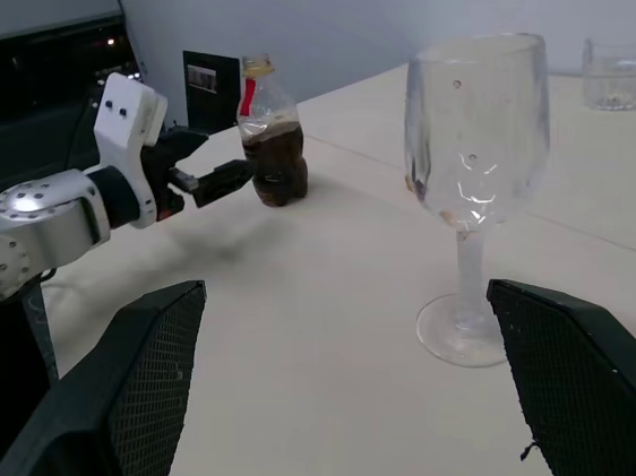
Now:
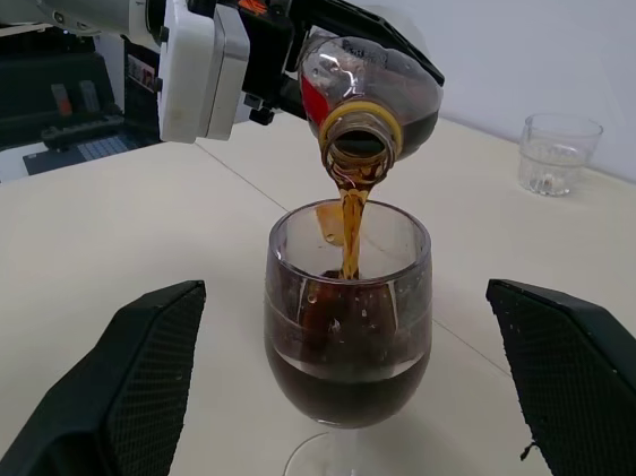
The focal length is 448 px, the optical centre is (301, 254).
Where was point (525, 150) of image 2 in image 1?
[588, 72]
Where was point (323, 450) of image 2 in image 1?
[441, 308]
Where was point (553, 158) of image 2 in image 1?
[618, 72]
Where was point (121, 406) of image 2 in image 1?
on the gripper
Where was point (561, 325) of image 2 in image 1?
on the gripper
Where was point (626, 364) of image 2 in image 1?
on the gripper
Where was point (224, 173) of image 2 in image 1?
hidden
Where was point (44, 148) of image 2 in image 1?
hidden
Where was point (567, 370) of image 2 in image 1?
on the gripper
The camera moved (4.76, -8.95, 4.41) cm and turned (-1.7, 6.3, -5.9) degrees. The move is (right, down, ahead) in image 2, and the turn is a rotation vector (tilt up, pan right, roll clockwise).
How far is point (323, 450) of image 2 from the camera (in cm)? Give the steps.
Same point in image 1: (441, 308)
Lens distortion: small
Corrected for the turn = (441, 308) rotated by (1.7, -6.3, 5.9) degrees = (383, 304)
Shift in y = 304 - 450 = -146 px
Pixels from centre = 304 - 254 = 50 px
Depth = (focal length * move down - pixels from centre * move ahead) / shift = (448 * (-8.95) - 50 * 4.41) / (-146) = (-4009.6 - 220.5) / (-146) = -4230.1 / (-146) = 29.0 cm
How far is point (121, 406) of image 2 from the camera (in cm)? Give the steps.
Same point in image 1: it moves with the camera, so can't triangulate
Depth by eye: about 6.0 cm
